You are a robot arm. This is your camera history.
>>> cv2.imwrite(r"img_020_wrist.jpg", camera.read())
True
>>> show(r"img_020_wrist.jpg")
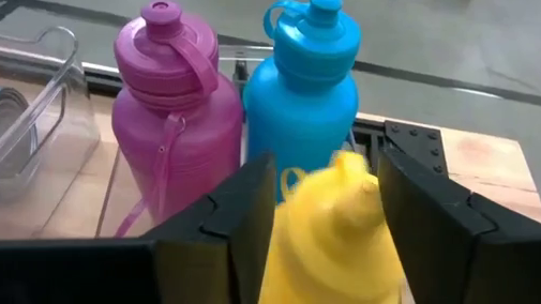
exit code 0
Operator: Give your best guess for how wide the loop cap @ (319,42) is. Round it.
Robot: Approximately 0.05 metres.
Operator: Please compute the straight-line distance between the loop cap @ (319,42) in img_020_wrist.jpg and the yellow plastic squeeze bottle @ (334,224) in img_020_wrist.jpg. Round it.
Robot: approx 0.10 metres
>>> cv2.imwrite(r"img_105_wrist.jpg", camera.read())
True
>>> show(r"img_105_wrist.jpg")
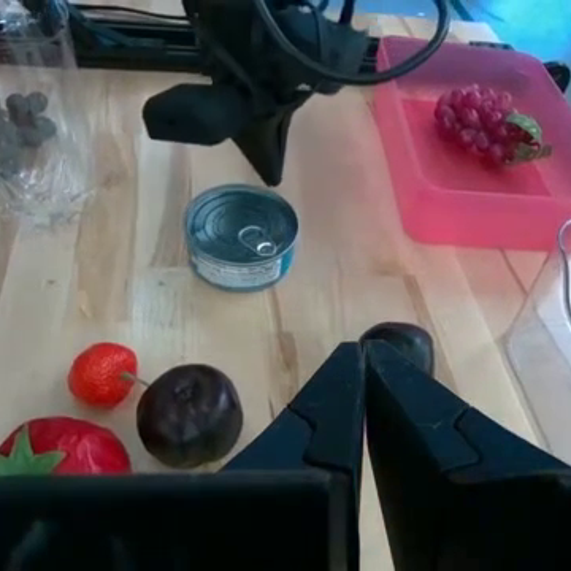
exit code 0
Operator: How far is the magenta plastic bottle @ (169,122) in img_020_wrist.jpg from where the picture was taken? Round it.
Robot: Maybe 0.18 metres.
